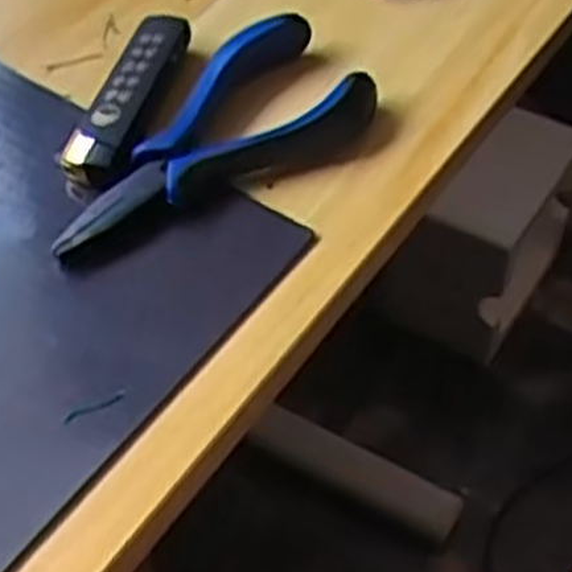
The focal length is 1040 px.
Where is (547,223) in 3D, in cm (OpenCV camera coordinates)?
(30.9, -7.3, 123.1)

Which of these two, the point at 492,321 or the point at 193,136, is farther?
the point at 492,321

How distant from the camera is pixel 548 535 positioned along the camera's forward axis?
3.575ft

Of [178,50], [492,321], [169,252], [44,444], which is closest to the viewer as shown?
[44,444]

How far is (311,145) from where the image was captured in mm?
347

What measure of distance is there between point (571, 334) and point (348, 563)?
43.2 cm

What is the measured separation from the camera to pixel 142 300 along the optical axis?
0.313 metres

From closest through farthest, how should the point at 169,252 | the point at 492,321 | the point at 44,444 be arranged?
the point at 44,444
the point at 169,252
the point at 492,321

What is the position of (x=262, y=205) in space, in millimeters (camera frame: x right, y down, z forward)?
(-8, -26, 340)

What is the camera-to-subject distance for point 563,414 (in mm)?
1270

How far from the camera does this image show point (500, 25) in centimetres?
39.2

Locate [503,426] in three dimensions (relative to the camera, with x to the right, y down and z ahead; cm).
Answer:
(26.4, 17.0, 126.8)

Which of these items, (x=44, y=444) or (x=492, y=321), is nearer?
(x=44, y=444)

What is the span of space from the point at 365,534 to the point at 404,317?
0.272 metres

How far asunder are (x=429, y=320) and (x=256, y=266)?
3.116 ft

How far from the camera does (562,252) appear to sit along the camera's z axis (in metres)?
1.357

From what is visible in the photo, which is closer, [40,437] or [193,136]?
[40,437]

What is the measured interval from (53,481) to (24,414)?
2.3 centimetres

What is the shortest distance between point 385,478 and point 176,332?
2.949 ft

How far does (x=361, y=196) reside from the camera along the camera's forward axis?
343 millimetres

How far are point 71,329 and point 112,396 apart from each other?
26 millimetres

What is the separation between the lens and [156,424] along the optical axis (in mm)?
291

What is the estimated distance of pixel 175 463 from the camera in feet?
0.928
